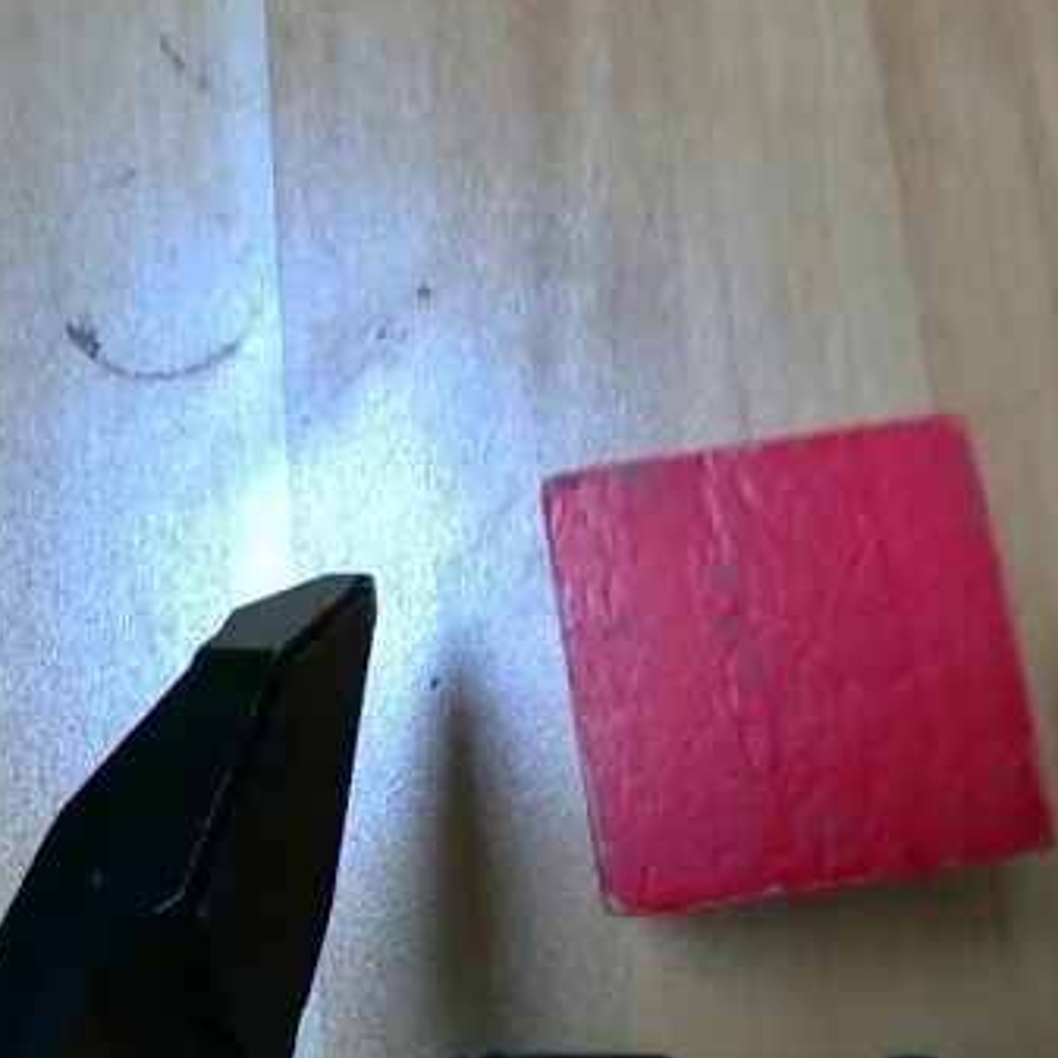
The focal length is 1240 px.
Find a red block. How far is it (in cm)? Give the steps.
Position in the image: (792, 654)
Edge pixels: (762, 442), (832, 886)
Span in pixels = √((832 − 762)² + (886 − 442)²) = 449 px
Physical span ≈ 3.9 cm
Depth = focal length × physical span ÷ span in pixels = 1240 × 3.9 ÷ 449 = 10.8 cm
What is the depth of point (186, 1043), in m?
0.08
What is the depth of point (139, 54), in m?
0.16
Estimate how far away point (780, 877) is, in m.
0.10
